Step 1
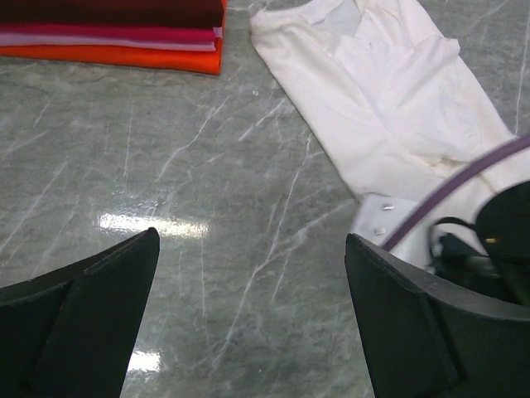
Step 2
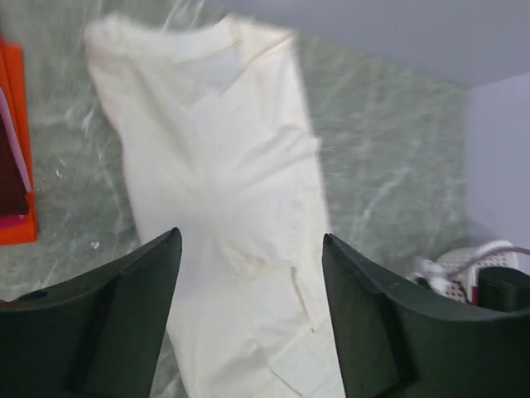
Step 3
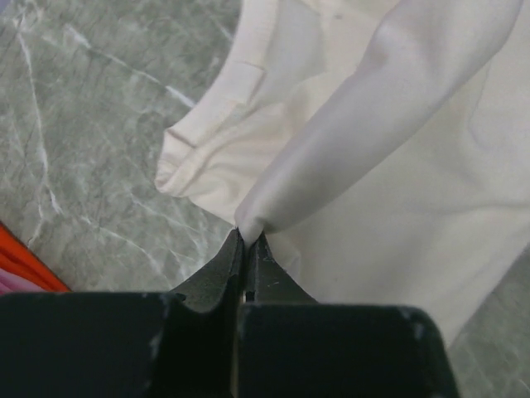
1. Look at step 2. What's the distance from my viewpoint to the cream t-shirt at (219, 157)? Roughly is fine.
Roughly 0.39 m.
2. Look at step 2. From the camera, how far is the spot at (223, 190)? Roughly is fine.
It's about 0.39 m away.
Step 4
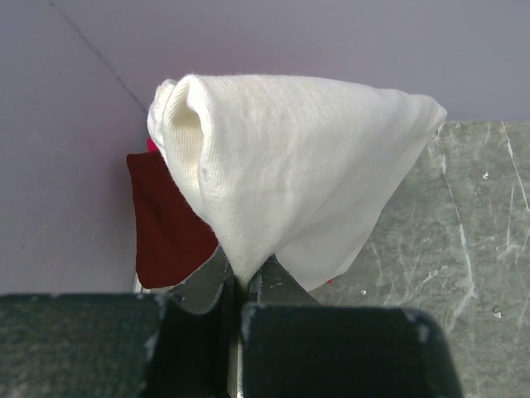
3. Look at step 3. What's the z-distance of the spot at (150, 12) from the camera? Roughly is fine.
0.27 m, roughly.
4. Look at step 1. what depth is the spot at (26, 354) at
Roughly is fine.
0.07 m from the camera.
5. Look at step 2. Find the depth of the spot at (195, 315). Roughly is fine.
Looks like 0.37 m.
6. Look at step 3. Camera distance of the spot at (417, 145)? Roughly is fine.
Maybe 0.20 m.
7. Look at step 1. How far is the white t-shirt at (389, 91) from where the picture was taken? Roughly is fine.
Around 0.44 m.
